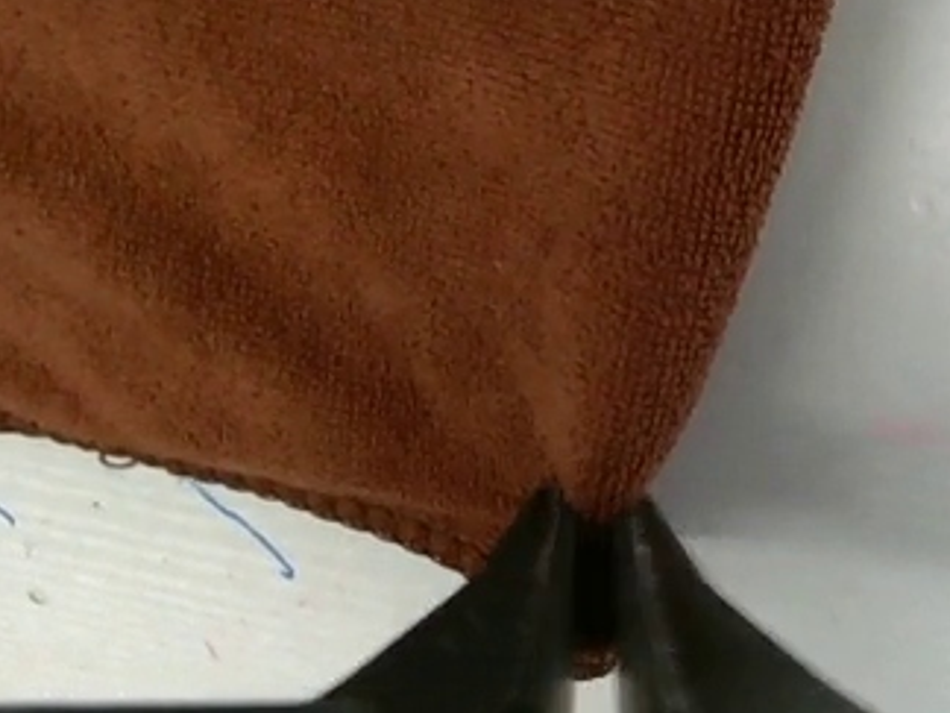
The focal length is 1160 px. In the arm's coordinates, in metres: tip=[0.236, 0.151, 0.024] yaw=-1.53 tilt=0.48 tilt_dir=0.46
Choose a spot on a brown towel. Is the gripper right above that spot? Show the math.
Brown towel: pixel (244, 68)
Spot straight below the gripper: (594, 514)
Offset right in the image: about -0.049 m
Offset up in the image: about 0.053 m
Image right, in the arm's axes = (cos(yaw), sin(yaw)) = (cos(-1.53), sin(-1.53)) = (0.041, -0.999)
Image up, in the arm's axes = (-sin(yaw), cos(yaw)) = (0.999, 0.041)
Move = offset right * image right + offset up * image up = -0.049 * (0.041, -0.999) + 0.053 * (0.999, 0.041) = (0.051, 0.051) m
Target = tip + move = (0.236, 0.151) + (0.051, 0.051) = (0.287, 0.202) m
Distance to move = sqrt(0.051^2 + 0.051^2) = 0.072 m
Lined up (within 0.02 m)? 0.072 >= 0.02, so no
